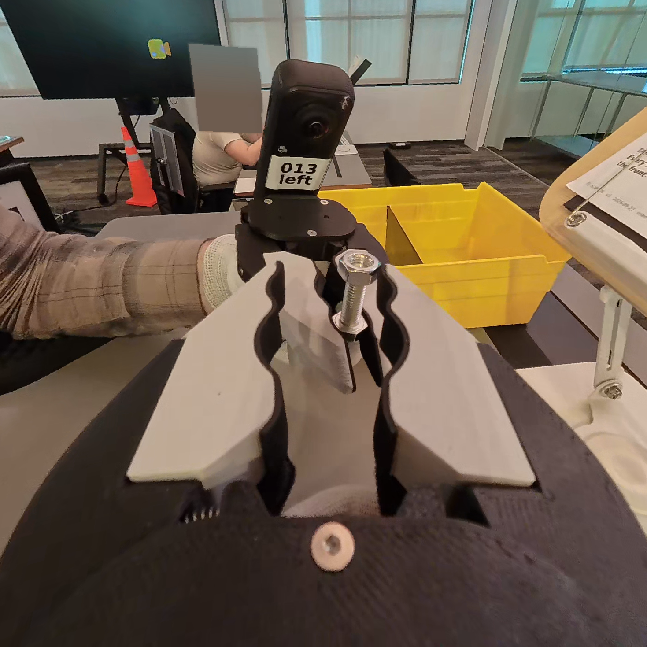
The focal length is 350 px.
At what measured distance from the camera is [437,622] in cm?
4.5

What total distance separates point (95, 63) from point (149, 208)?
1.232 meters

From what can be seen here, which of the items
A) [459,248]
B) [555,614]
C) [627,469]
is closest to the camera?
[555,614]

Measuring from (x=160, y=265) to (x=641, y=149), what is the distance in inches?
15.40

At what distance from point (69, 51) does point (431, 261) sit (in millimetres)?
3968

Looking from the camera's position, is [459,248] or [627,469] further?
[459,248]

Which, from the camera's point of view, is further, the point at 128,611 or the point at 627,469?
the point at 627,469

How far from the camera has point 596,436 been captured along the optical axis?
0.973ft

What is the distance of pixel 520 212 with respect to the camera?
418 mm

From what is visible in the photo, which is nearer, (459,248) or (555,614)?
(555,614)

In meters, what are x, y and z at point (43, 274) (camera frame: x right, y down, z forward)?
(-0.258, -0.049, 0.333)

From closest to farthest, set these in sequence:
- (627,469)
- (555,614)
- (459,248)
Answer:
(555,614) < (627,469) < (459,248)

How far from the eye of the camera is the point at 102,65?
9.711 ft

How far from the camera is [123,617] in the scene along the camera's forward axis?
0.151ft

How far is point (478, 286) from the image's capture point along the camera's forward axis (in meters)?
0.366

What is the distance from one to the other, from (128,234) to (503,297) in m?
0.611

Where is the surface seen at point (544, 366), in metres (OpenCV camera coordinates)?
(0.230, 0.040, 0.365)

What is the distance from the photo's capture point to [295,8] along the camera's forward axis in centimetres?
390.8

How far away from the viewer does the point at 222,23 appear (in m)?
3.955

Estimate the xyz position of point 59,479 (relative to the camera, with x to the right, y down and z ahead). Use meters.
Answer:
(-0.045, 0.026, 0.064)

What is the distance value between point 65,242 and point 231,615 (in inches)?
15.85

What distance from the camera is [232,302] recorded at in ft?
0.355

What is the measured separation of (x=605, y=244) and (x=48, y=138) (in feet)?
20.329
